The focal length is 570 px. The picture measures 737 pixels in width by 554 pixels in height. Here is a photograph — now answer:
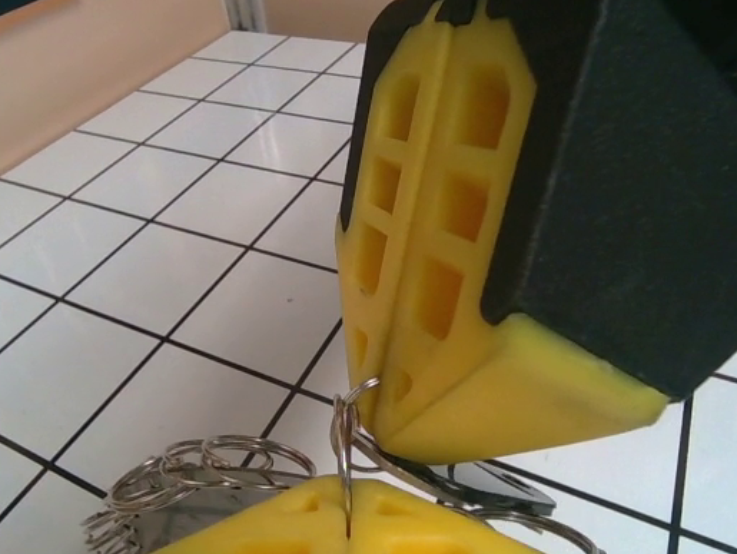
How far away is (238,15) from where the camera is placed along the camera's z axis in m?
0.835

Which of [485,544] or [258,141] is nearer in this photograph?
[485,544]

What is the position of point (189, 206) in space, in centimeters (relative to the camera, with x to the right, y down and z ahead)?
(-15.1, -5.9, 47.2)

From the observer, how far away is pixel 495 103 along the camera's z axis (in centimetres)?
7.1

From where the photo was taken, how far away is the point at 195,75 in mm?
680

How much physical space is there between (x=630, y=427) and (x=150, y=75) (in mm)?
736

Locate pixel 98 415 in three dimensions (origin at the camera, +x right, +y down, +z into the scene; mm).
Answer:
(-158, 81, 319)

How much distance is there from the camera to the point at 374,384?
88 mm

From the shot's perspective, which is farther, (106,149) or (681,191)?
(106,149)

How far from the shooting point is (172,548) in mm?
66

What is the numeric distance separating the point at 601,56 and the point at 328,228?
0.388m

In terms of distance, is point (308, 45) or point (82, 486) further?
point (308, 45)

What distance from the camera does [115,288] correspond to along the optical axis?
1.317ft

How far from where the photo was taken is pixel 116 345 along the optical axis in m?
0.360

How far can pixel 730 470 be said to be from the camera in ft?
0.902

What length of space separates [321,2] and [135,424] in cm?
67.0

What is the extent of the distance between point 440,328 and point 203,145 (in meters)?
0.519

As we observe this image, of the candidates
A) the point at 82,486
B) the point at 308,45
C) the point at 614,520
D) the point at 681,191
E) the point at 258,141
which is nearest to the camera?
the point at 681,191

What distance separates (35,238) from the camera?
455 millimetres

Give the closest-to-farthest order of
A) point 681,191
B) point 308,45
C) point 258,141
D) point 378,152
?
point 681,191 → point 378,152 → point 258,141 → point 308,45

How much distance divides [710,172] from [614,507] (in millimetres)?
247

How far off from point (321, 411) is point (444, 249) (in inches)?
10.00

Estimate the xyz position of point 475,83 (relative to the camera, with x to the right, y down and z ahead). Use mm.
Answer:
(13, -24, 72)
